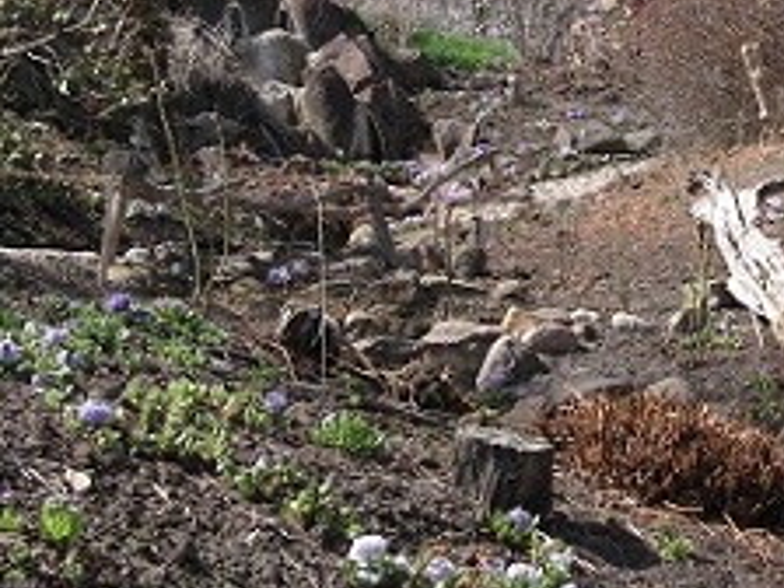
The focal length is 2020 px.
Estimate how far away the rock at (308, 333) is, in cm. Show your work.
Opposite edges: (276, 333), (340, 333)
Real span ≈ 21.3 cm
Span in the image = 340 - 276 = 64 px
Depth = focal length * real span / span in the image = 2020 * 21.3 / 64 = 672.3 cm
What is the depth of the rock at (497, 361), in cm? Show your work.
Opposite edges: (509, 333), (482, 395)
Real span ≈ 26.5 cm
Span in the image = sqrt((509 - 482)^2 + (395 - 333)^2) = 68 px
Depth = focal length * real span / span in the image = 2020 * 26.5 / 68 = 787.2 cm
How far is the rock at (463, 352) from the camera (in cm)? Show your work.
Opposite edges: (422, 335), (481, 365)
Real span ≈ 26.3 cm
Span in the image = sqrt((481 - 422)^2 + (365 - 335)^2) = 66 px
Depth = focal length * real span / span in the image = 2020 * 26.3 / 66 = 804.9 cm
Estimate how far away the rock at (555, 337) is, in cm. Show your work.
Opposite edges: (519, 337), (581, 342)
Real span ≈ 27.5 cm
Span in the image = sqrt((581 - 519)^2 + (342 - 337)^2) = 62 px
Depth = focal length * real span / span in the image = 2020 * 27.5 / 62 = 896.0 cm
